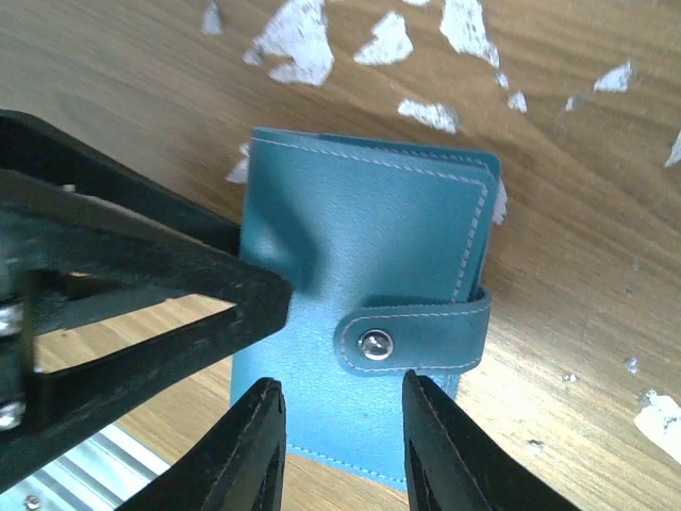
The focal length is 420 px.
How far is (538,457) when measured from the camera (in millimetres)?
141

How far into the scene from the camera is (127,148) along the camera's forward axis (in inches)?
6.63

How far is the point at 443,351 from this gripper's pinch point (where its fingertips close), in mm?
36

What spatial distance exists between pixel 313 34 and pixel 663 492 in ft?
0.605

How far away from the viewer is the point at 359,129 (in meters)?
0.138

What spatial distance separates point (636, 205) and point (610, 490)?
0.093 metres

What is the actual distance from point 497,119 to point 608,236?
0.047 metres

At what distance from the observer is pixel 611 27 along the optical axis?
111 millimetres

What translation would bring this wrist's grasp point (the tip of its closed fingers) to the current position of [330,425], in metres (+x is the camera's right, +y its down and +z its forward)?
(-0.004, 0.022, 0.040)

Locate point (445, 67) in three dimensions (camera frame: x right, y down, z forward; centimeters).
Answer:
(3.1, -5.8, 12.6)

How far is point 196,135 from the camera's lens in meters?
0.157

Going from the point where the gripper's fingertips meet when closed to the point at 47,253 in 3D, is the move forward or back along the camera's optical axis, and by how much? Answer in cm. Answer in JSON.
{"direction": "back", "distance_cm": 2.2}

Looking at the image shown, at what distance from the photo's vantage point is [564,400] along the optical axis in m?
0.134

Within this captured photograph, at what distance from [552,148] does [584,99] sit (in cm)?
1.5

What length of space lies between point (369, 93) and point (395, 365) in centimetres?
8.6

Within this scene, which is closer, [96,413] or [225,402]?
[96,413]

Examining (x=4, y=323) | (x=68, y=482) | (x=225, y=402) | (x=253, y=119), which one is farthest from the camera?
(x=68, y=482)

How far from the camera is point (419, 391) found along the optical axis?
0.278ft

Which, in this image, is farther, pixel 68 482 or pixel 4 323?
pixel 68 482

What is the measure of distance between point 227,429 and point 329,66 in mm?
115

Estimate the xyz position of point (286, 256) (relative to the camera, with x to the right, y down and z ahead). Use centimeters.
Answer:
(-1.7, 0.0, 12.7)

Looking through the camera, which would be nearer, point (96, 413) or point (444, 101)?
point (96, 413)

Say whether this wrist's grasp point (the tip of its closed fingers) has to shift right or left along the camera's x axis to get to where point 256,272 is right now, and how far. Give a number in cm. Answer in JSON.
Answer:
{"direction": "left", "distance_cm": 2.2}

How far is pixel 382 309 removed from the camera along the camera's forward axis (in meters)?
0.117

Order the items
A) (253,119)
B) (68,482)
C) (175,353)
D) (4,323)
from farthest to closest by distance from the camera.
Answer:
(68,482) → (253,119) → (175,353) → (4,323)

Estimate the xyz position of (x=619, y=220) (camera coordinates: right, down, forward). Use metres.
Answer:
(0.081, -0.011, 0.119)

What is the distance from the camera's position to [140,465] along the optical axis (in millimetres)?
204
